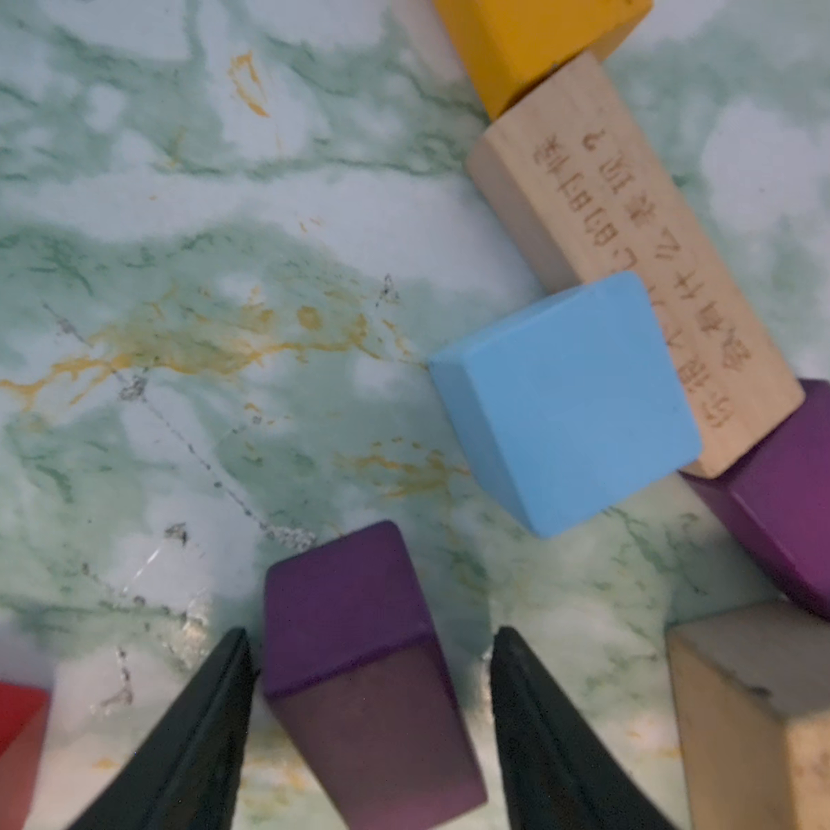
**Question:** In this image, how far are the gripper's fingertips from the tan block at (x=799, y=719)? In mm, please. Roughly is fine.
**Answer:** 75

**Question:** Report fingertip-to-purple brick range. In mm, please. Roughly is fine.
**Answer:** 16

**Question:** alignment move for the blue block at (x=567, y=402)? In mm, please. Roughly is fine. Positive means left and down.
**Answer:** -35, -50

